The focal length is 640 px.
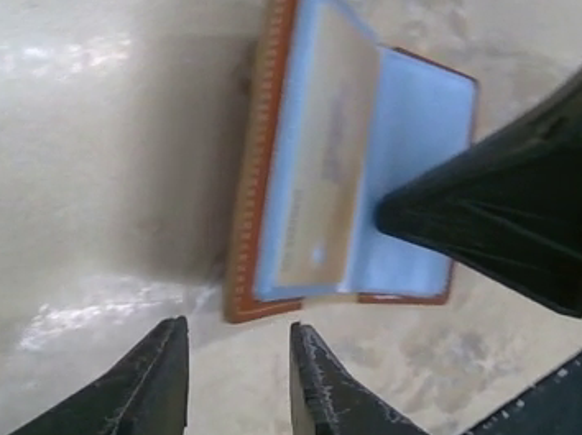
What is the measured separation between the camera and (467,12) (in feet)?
0.947

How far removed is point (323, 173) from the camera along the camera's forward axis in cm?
20.6

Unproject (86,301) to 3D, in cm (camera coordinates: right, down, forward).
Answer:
(-6.1, 2.5, 19.0)

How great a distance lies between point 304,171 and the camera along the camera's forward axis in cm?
19.4

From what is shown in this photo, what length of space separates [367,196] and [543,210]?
6.2cm

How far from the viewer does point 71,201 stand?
0.605ft

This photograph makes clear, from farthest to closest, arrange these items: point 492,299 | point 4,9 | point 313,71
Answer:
point 492,299
point 313,71
point 4,9

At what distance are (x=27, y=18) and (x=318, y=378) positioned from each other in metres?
0.130

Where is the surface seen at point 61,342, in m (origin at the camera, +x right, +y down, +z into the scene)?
(-0.068, 0.037, 0.186)

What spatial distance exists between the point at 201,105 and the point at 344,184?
0.056m

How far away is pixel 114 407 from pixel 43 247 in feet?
0.334

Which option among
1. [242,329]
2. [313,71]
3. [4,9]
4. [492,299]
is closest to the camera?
[4,9]

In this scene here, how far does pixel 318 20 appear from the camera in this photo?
18.6 cm

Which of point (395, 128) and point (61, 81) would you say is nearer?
point (61, 81)

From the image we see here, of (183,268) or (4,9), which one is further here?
(183,268)

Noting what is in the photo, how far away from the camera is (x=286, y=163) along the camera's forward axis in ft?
0.605

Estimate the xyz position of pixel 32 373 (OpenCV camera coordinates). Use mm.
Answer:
(-75, 45, 181)

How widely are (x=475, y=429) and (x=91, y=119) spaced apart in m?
0.244

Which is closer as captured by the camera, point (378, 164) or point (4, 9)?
point (4, 9)

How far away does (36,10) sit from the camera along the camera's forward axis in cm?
17.4

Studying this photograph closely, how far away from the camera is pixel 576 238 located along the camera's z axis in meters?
0.206

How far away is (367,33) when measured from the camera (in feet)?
0.730

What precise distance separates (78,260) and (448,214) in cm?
12.6
